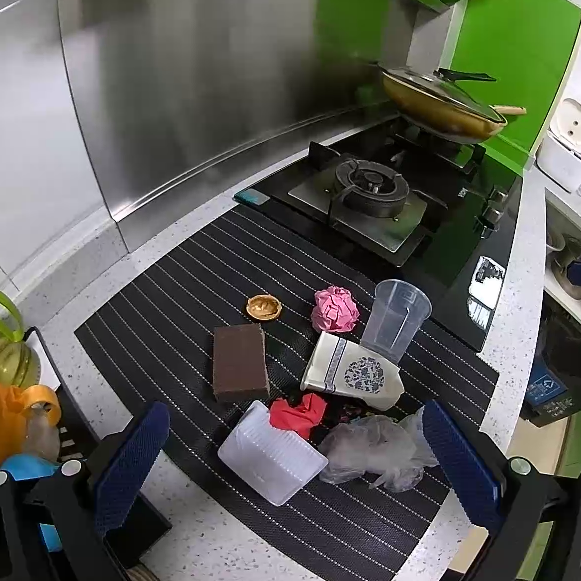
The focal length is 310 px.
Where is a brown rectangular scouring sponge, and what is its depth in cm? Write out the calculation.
Location: (239, 346)
Opposite edges: (213, 366), (264, 360)
Apparent size = √((264 − 213)² + (366 − 360)²) = 51 px
Real size ≈ 4.8 cm
Distance = focal length × real size ÷ apparent size = 310 × 4.8 ÷ 51 = 29.2 cm
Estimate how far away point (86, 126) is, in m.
0.220
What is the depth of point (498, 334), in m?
0.347
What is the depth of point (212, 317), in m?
0.328
